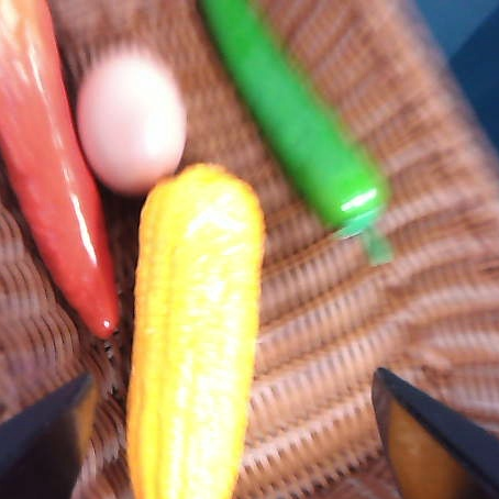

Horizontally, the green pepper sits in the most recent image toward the right.
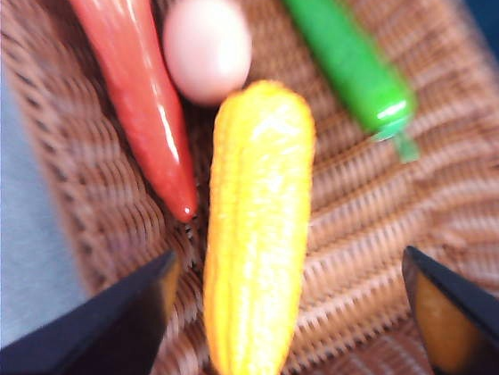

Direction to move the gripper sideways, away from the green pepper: left.
